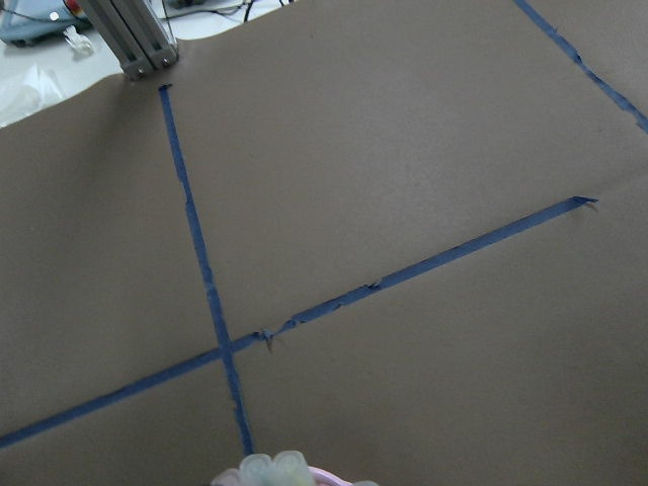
In this image, the depth of pixel (330,42) is roughly 53.1cm.
From the lens, pixel (552,209) is about 37.7cm away.
The distance of pixel (350,39) from pixel (552,209) is about 29.4cm.
